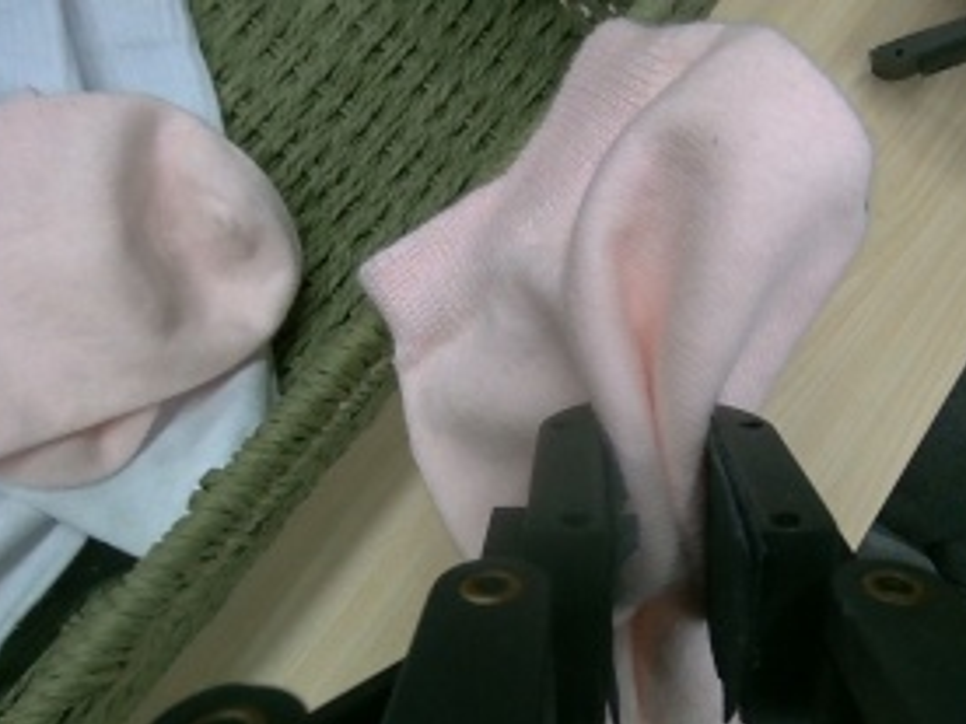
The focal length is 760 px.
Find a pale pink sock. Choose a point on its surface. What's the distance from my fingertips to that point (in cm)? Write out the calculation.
Where the fingertips would meet: pixel (642, 470), depth ≈ 11.4 cm
Pale pink sock: pixel (68, 250), depth ≈ 18.6 cm
Forward = object depth - fingertip depth = 18.6 - 11.4 = 7.2 cm
Right of the fingertips ≈ -13.5 cm
Down from the fingertips ≈ -5.0 cm
Straight-line distance = √(forward² + right² + down²) = √(7.2² + (-13.5)² + (-5.0)²) = 16.1 cm
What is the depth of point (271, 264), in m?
0.22
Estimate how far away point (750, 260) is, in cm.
9.6
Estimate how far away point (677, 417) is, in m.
0.10
